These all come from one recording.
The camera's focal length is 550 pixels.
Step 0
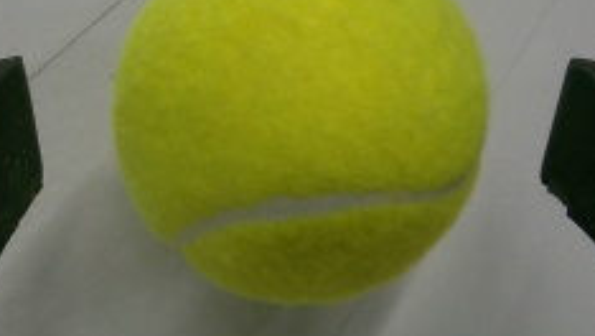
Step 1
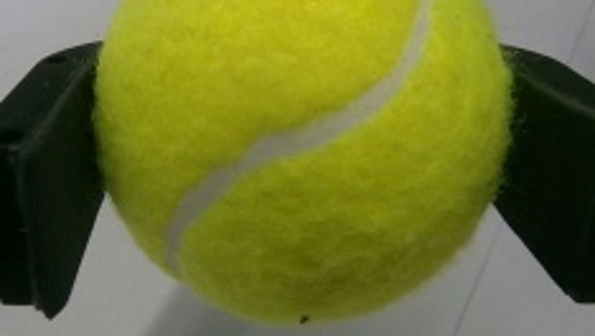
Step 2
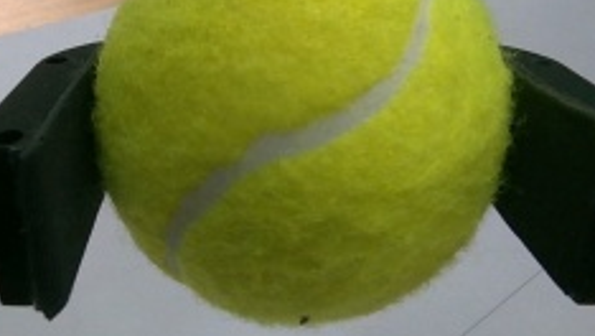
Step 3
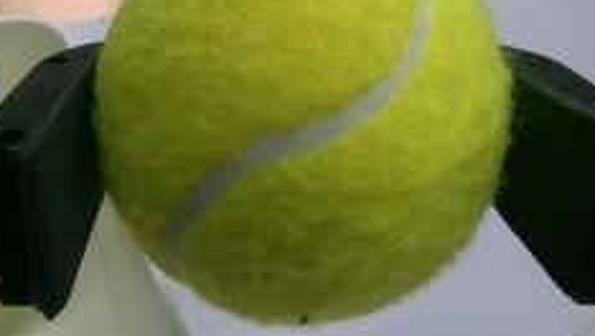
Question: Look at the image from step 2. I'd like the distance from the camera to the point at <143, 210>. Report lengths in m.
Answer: Close to 0.087 metres.

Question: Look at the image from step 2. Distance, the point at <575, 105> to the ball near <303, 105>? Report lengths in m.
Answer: I get 0.044 metres.

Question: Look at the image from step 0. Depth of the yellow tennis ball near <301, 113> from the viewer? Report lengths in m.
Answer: It's roughly 0.071 metres from the lens.

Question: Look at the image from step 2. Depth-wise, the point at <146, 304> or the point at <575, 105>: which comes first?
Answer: The point at <575, 105> is nearer.

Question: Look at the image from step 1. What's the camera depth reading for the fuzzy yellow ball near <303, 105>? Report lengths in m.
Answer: 0.073 metres from the camera.

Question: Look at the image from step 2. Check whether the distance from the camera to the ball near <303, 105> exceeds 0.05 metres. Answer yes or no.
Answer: Yes

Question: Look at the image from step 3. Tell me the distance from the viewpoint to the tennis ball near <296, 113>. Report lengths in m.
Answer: I'd estimate 0.073 metres.

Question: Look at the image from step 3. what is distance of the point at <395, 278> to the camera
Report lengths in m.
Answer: I'd say 0.084 metres.

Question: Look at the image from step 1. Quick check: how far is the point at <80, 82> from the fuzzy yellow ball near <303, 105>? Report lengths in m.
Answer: ~0.041 metres

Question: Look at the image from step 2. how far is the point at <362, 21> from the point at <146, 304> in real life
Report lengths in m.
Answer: I'd say 0.209 metres.

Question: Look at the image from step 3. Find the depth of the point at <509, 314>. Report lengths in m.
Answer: The camera is 0.288 metres from the point at <509, 314>.

